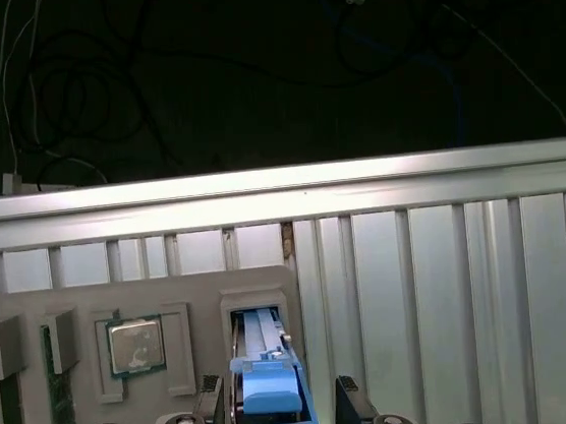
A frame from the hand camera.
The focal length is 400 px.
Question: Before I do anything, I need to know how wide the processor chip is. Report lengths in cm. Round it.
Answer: 3

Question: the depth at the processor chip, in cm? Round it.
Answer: 26

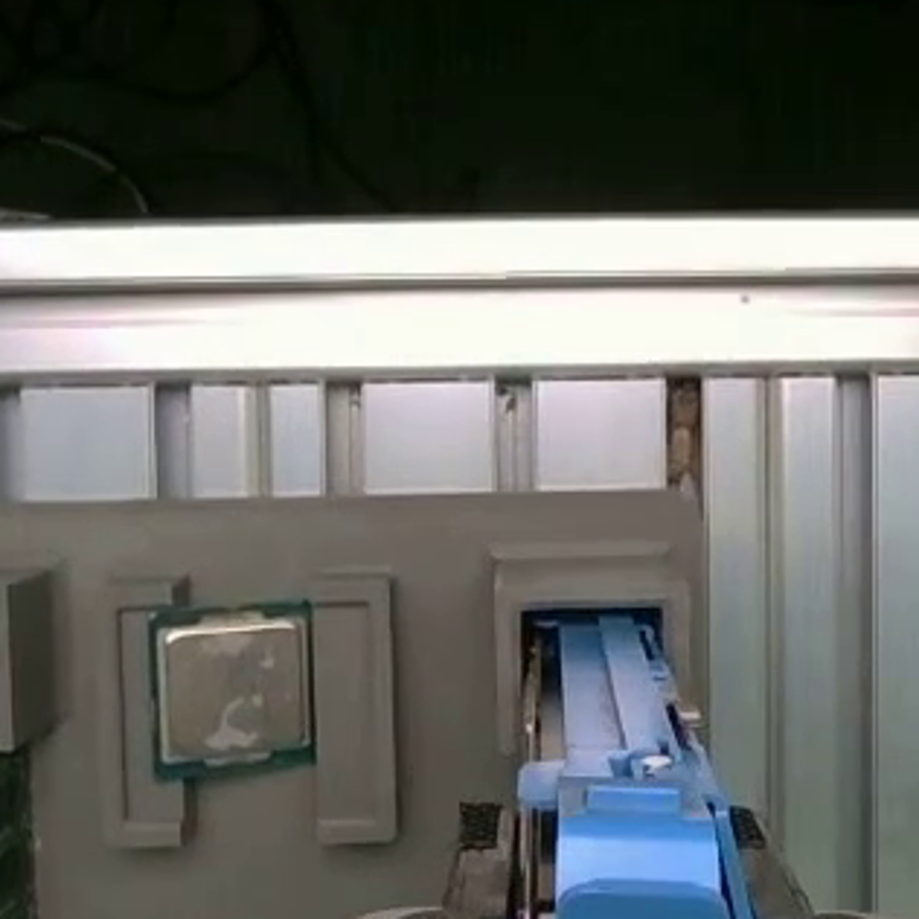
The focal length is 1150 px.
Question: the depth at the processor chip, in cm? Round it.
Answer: 25

